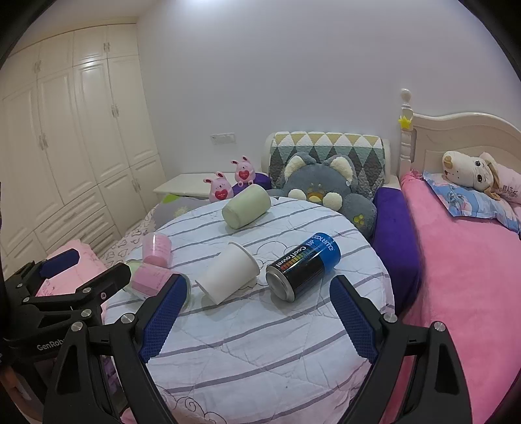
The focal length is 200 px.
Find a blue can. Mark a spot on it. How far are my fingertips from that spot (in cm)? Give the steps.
Where the fingertips would meet: at (258, 279), depth: about 12.9 cm
Blue can: at (295, 271), depth: about 26.5 cm
Forward = object depth - fingertip depth = 26.5 - 12.9 = 13.6 cm
Right of the fingertips: about 5.1 cm
Down from the fingertips: about 2.9 cm
Distance = sqrt(forward^2 + right^2 + down^2) = sqrt(13.6^2 + 5.1^2 + 2.9^2) = 14.8 cm
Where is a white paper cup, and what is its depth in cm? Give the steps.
Pixel: (234, 267)
Opposite edges: (205, 293), (249, 253)
Size in pixels = sqrt((249 - 205)^2 + (293 - 253)^2) = 59 px
Actual size: about 9.0 cm
Depth = focal length * actual size / size in pixels = 200 * 9.0 / 59 = 30.5 cm
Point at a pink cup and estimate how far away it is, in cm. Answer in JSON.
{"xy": [156, 245], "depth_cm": 37.7}
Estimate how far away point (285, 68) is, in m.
0.966
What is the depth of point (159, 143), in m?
1.872
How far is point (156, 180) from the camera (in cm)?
201.4
